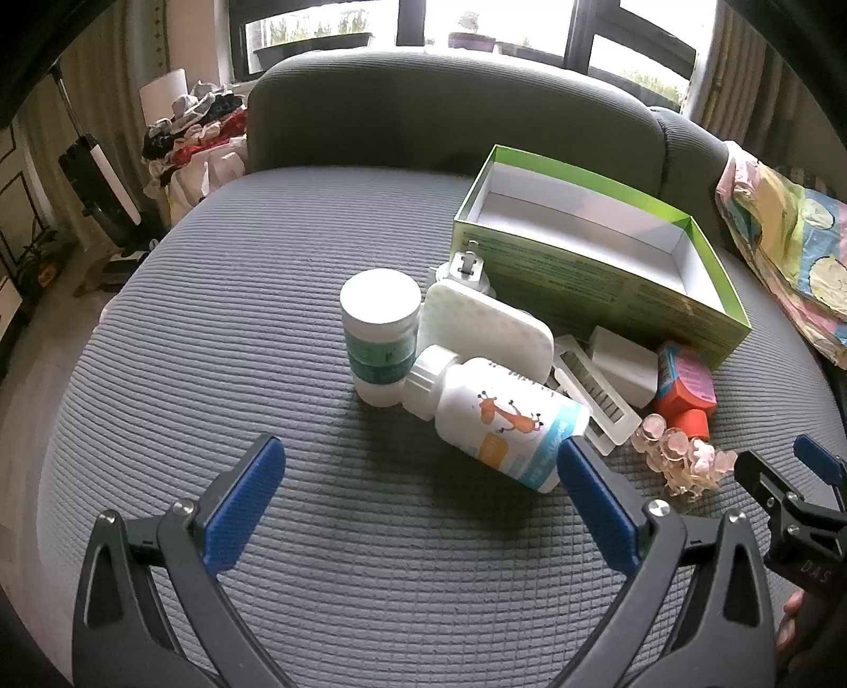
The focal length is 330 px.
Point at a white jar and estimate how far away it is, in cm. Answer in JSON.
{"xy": [504, 419], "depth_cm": 14.3}
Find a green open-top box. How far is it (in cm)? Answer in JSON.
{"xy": [636, 249], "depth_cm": 33.5}
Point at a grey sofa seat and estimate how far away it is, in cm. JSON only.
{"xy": [398, 562], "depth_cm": 14.2}
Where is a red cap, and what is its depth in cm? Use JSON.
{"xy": [692, 421], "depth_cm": 16.2}
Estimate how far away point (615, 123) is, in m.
0.385
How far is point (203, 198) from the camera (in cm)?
42.7
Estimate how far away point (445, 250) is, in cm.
30.2
